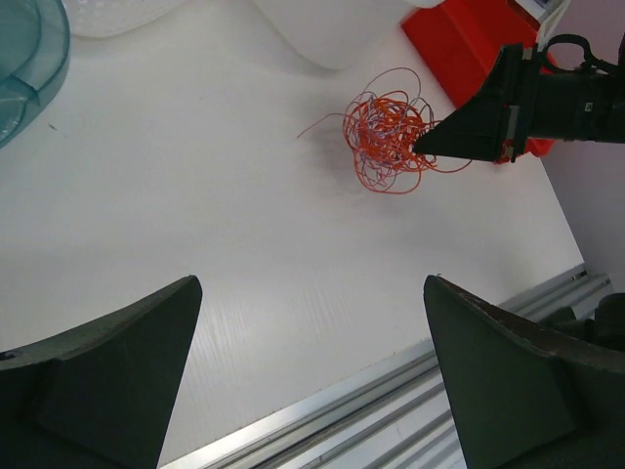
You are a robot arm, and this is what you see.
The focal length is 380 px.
Prompt: To make the centring error on the white basket at column 94, row 19 worse, should the camera be rotated right or left?
Response: right

Prompt: Because of the teal container at column 33, row 24, which side of the frame is the safe lane, left or right?
Response: right

